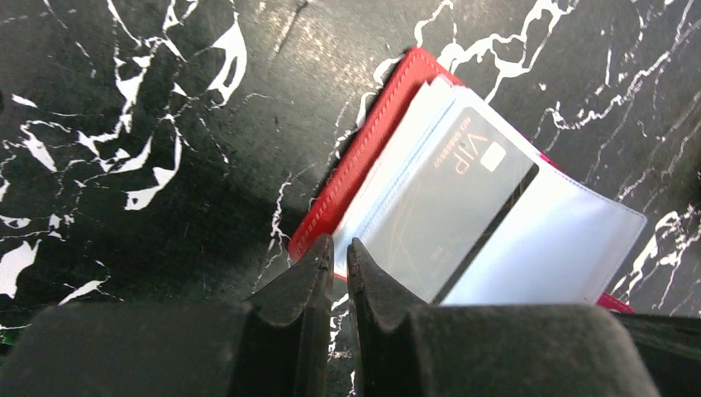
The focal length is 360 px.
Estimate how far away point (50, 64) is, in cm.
11.2
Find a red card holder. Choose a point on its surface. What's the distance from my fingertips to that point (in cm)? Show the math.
Where the fingertips would meet: at (338, 244), depth ~ 14.9 cm
Red card holder: at (419, 69), depth ~ 14.8 cm
Forward = object depth - fingertip depth = 14.8 - 14.9 = -0.1 cm
Right of the fingertips ~ 3.4 cm
Down from the fingertips ~ -7.3 cm
Straight-line distance = sqrt(forward**2 + right**2 + down**2) = sqrt((-0.1)**2 + 3.4**2 + (-7.3)**2) = 8.1 cm
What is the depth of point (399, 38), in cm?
14.3
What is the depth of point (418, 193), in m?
0.166
